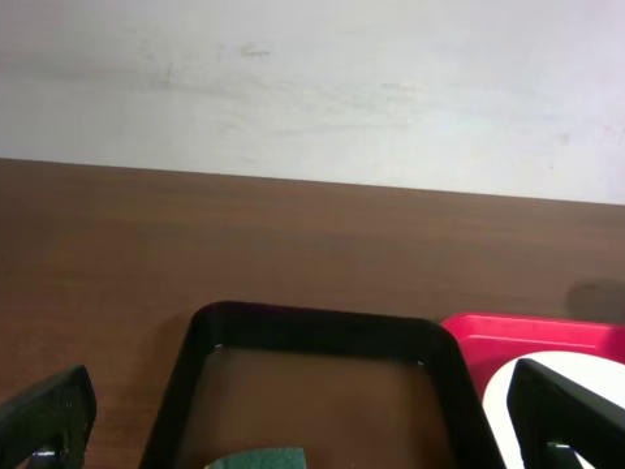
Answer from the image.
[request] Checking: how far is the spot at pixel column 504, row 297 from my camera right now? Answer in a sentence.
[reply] Its depth is about 0.425 metres.
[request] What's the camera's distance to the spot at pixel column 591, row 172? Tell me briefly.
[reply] Depth: 0.646 metres.
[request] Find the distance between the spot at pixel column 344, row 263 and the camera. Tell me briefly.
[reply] Close to 0.447 metres.
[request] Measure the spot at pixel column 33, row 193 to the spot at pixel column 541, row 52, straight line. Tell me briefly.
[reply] Close to 0.669 metres.
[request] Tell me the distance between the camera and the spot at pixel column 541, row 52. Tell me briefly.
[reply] 0.556 metres.
